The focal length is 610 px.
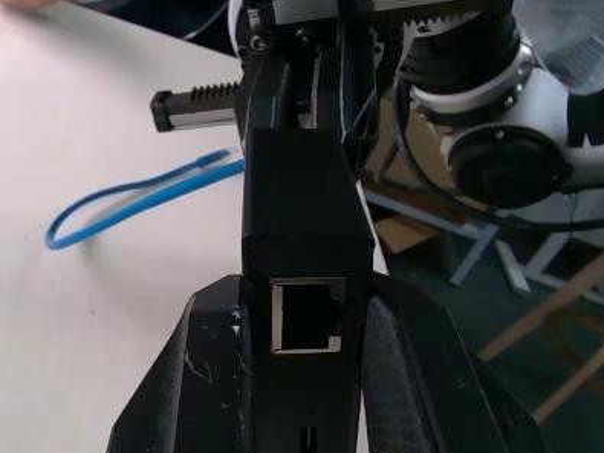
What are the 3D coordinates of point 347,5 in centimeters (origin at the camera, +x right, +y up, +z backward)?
(1.2, 6.1, -17.0)

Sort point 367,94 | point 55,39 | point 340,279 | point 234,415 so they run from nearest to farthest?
point 234,415 < point 340,279 < point 367,94 < point 55,39

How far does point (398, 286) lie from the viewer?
0.087m

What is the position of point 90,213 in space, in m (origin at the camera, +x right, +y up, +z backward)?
(-0.135, 0.008, -0.376)

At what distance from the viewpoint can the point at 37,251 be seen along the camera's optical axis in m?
0.333

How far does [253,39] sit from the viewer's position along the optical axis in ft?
0.585

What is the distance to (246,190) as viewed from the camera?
0.105 metres

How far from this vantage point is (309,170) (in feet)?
0.365

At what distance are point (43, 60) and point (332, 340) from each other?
0.509 meters

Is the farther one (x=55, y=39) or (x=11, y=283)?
(x=55, y=39)

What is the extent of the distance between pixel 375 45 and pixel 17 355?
218mm

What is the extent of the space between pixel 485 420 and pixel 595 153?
31.2 cm

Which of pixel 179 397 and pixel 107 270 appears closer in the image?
pixel 179 397

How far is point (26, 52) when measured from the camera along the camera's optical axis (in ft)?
1.689

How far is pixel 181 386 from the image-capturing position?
2.63 inches

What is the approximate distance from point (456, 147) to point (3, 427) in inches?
10.74

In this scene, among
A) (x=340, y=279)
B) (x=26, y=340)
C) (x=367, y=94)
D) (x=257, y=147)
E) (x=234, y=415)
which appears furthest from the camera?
(x=26, y=340)

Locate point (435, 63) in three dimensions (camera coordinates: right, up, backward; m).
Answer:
(0.067, 0.083, -0.318)

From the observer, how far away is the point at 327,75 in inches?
6.25

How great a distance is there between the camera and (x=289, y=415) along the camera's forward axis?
98mm

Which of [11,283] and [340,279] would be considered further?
[11,283]

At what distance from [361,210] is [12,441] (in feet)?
0.715
